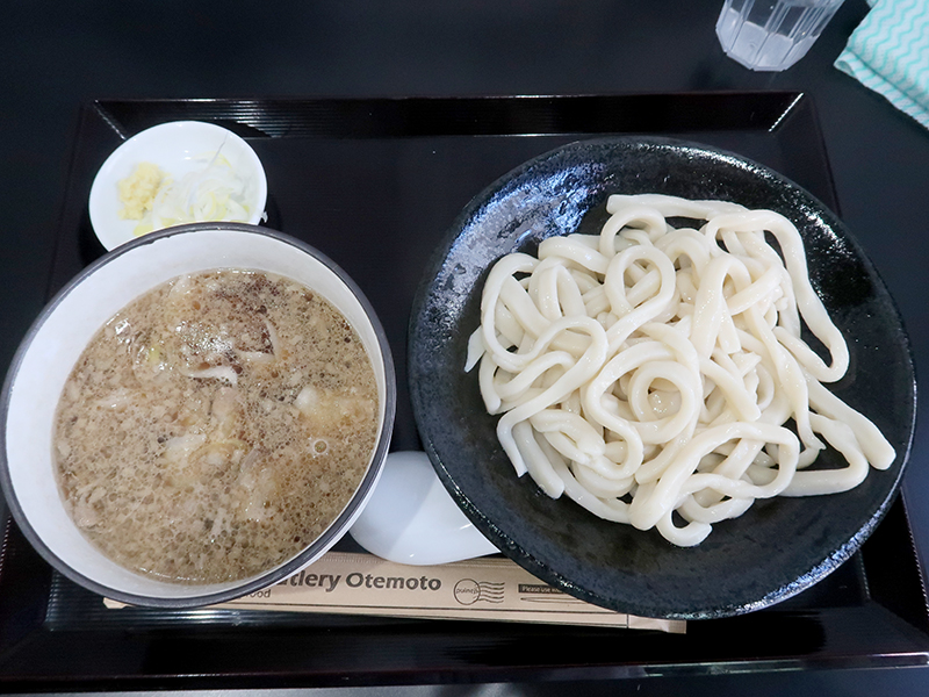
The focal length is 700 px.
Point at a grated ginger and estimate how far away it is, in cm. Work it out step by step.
Location: (141, 191)
Edges: (124, 218), (155, 164)
Size in the image = √((155 - 124)² + (218 - 164)²) = 62 px
Real size ≈ 3.6 cm
Distance = focal length · real size / size in the image = 700 · 3.6 / 62 = 40.6 cm
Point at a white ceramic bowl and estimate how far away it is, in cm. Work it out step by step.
Location: (177, 163)
Edges: (91, 195), (249, 146)
Size in the image = √((249 - 91)² + (195 - 146)²) = 165 px
Real size ≈ 9.8 cm
Distance = focal length · real size / size in the image = 700 · 9.8 / 165 = 41.6 cm
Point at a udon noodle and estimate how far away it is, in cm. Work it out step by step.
Location: (668, 368)
Edges: (483, 316), (891, 448)
Size in the image = √((891 - 483)² + (448 - 316)²) = 429 px
Real size ≈ 20.9 cm
Distance = focal length · real size / size in the image = 700 · 20.9 / 429 = 34.1 cm
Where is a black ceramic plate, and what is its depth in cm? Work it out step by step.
Location: (563, 525)
Edges: (466, 208), (835, 567)
Size in the image = √((835 - 466)² + (567 - 208)²) = 515 px
Real size ≈ 24.4 cm
Distance = focal length · real size / size in the image = 700 · 24.4 / 515 = 33.2 cm
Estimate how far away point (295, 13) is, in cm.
50.4
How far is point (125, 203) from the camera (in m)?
0.407
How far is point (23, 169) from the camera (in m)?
0.449
